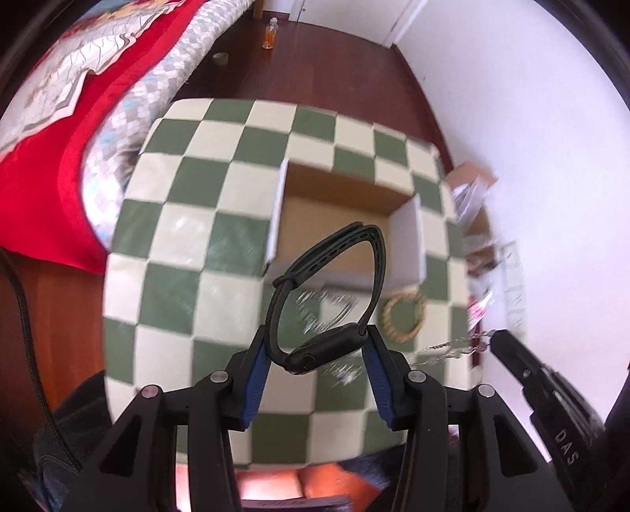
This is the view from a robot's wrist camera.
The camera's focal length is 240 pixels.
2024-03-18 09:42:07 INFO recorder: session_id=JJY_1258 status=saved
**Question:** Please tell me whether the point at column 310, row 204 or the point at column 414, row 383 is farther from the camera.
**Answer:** The point at column 310, row 204.

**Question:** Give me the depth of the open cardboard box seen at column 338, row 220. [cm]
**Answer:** 32.1 centimeters.

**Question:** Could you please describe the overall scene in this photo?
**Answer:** A black gripper with blue pads holds a dark wristband above a table covered in a green and cream checkered pattern. An open box, a beaded ring-shaped item and some silvery chain-like items are on the table. A bed with red and patterned fabrics is at the upper left, and a white wall is on the right.

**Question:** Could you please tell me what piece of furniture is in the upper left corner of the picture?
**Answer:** A bed

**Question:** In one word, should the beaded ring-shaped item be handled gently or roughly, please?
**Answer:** Gently

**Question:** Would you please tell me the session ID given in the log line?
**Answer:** JJY_1258

